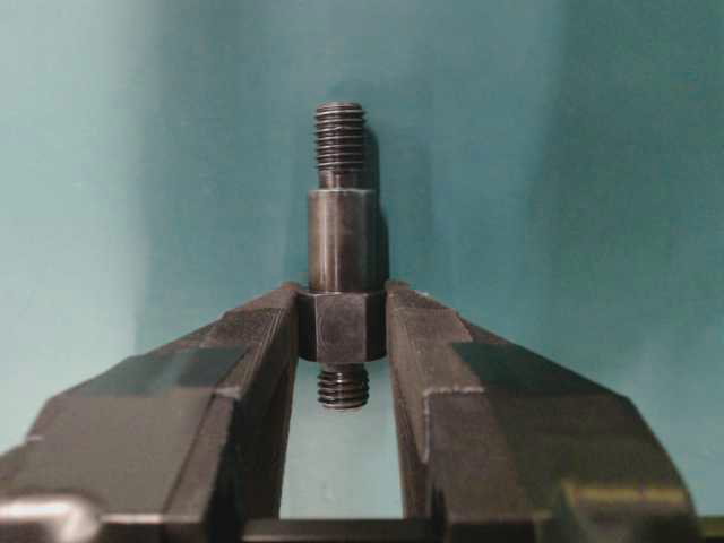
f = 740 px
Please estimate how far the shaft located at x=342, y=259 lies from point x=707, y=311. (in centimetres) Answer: 8.8 centimetres
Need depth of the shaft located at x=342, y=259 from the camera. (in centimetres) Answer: 16.0 centimetres
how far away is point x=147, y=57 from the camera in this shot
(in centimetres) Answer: 16.1 centimetres
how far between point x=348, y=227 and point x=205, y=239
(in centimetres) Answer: 3.4 centimetres
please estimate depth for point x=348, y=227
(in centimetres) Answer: 16.0 centimetres
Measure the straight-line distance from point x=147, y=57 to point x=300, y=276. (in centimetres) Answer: 5.9 centimetres
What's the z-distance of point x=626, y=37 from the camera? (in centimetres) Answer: 16.1 centimetres
